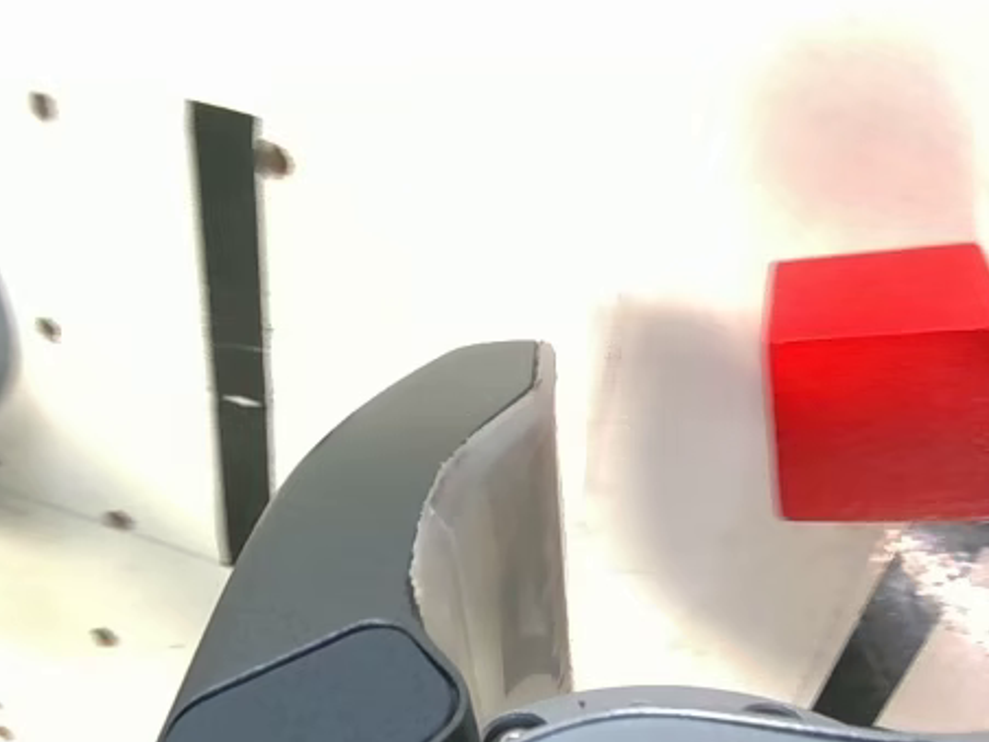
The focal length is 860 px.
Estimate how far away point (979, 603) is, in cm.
21.4
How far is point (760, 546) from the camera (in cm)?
22.3
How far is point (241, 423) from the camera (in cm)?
24.9
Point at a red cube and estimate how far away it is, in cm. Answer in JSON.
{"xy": [889, 346], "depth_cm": 14.6}
